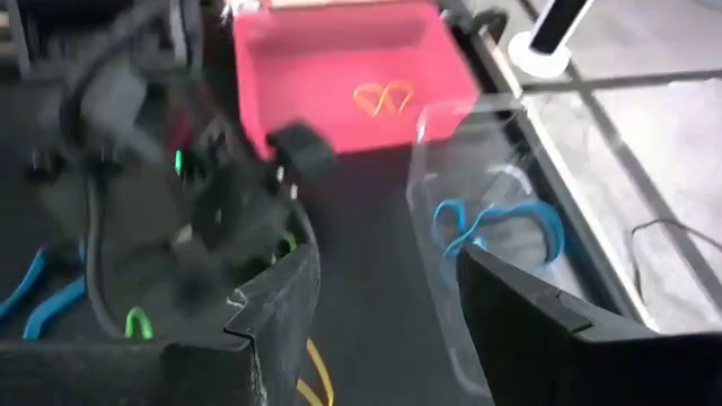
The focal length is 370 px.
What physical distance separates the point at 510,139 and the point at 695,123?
1922 millimetres

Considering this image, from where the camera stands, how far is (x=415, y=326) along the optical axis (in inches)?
13.48

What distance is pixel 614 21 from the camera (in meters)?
2.060

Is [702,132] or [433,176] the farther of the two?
[702,132]

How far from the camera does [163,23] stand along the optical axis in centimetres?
19.0

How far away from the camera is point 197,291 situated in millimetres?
343

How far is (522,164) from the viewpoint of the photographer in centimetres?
44.0

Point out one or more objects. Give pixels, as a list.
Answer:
- orange-yellow band (381, 100)
- blue band (495, 226)

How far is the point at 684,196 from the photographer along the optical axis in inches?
59.36

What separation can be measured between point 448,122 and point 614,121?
5.597ft

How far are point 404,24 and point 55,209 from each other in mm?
468

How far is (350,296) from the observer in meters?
0.352

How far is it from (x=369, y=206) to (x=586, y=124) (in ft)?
5.491

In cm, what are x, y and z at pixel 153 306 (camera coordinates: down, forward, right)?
(9.5, 33.4, -18.8)

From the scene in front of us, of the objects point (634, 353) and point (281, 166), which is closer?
point (634, 353)

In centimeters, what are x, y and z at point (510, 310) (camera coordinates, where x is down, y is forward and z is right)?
(2.2, 7.5, 3.1)

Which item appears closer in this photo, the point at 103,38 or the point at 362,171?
the point at 103,38

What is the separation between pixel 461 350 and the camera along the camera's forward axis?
0.333 m
